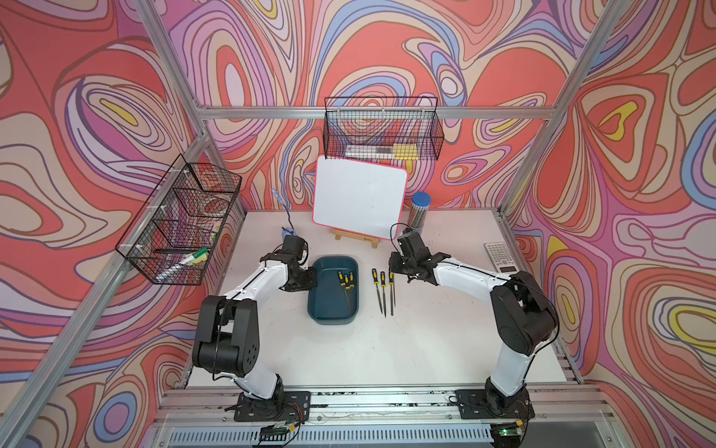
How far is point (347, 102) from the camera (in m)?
0.92
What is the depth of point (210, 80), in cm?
84.6
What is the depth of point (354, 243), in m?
1.08
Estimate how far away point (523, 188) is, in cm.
112.5
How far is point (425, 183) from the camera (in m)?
1.17
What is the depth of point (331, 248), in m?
1.10
